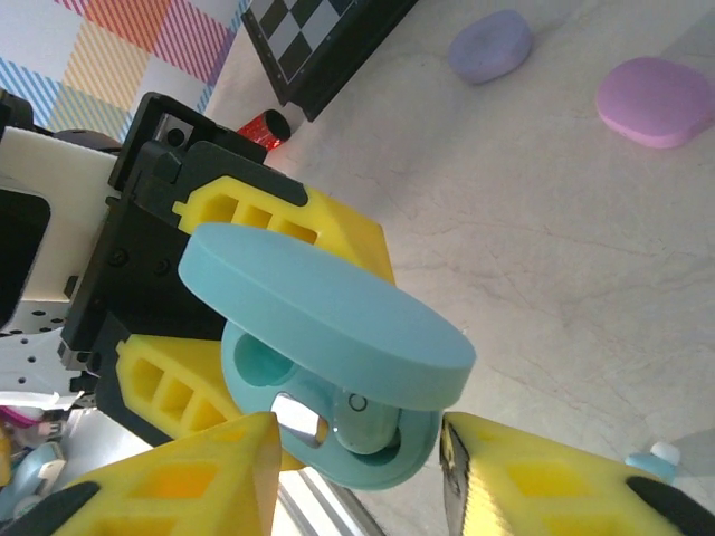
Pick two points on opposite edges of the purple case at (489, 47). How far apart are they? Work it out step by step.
Actual size ≈ 4.5 cm
Edges: (477, 22), (503, 75)
Size in the image = √((503 - 477)² + (75 - 22)²) = 59 px
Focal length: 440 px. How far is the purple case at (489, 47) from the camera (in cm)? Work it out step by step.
Depth = focal length × actual size / size in the image = 440 × 4.5 / 59 = 33.6 cm
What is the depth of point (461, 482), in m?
0.075
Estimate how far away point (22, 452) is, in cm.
75.6
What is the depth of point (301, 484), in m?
0.397
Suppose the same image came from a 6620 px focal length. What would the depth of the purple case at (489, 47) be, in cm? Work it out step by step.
Depth = focal length × actual size / size in the image = 6620 × 4.5 / 59 = 504.9 cm
